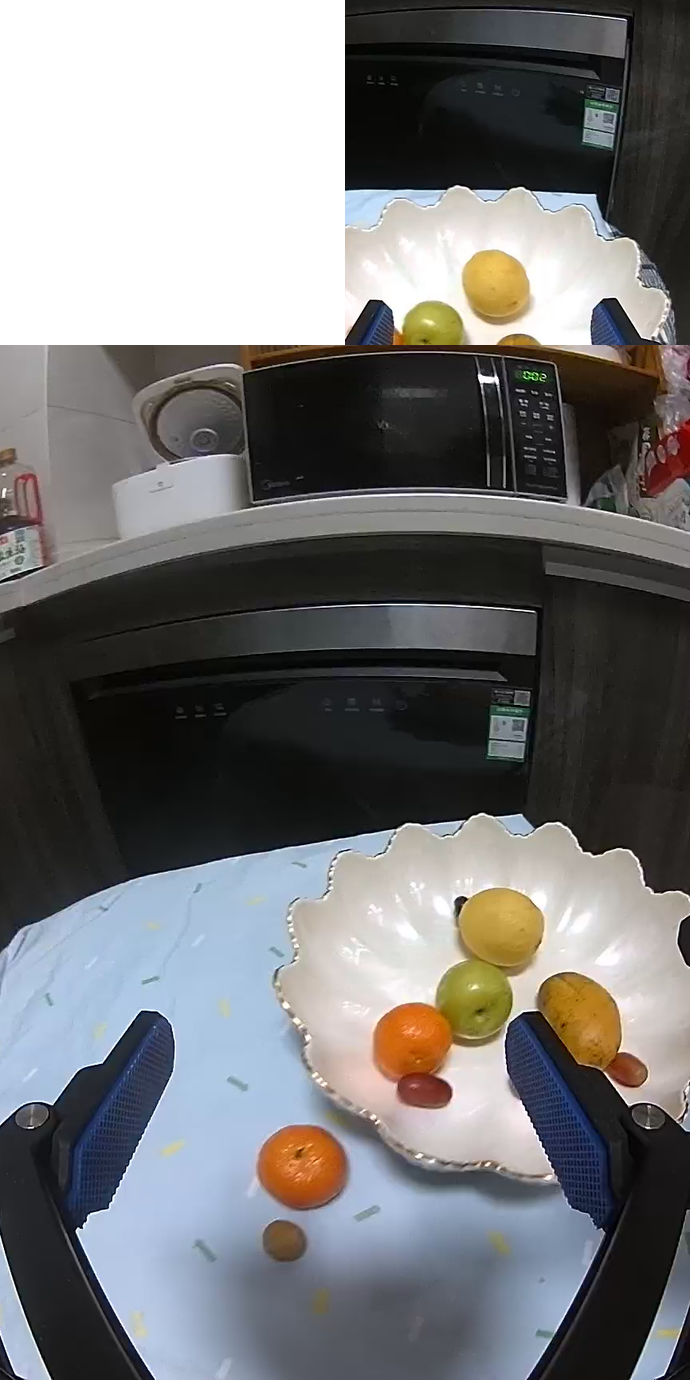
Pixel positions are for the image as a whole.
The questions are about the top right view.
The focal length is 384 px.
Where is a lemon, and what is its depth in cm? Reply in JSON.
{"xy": [496, 283], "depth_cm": 29.1}
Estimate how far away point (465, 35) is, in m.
0.490
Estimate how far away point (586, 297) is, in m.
0.313
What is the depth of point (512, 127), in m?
0.540
